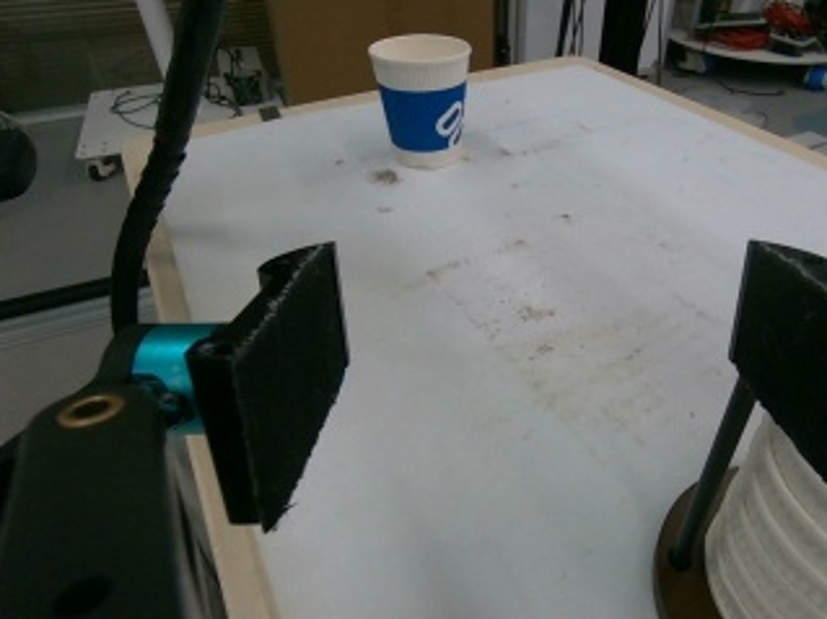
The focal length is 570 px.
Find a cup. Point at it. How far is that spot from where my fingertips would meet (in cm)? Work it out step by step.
Where the fingertips would meet: pixel (539, 339), depth ≈ 11.2 cm
Cup: pixel (416, 71), depth ≈ 42.5 cm
Forward = object depth − fingertip depth = 42.5 − 11.2 = 31.3 cm
Right of the fingertips ≈ -6.8 cm
Down from the fingertips ≈ -18.5 cm
Distance = √(forward² + right² + down²) = √(31.3² + (-6.8)² + (-18.5)²) = 37.0 cm
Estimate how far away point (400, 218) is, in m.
0.418
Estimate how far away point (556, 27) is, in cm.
207.4
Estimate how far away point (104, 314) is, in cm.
137.7
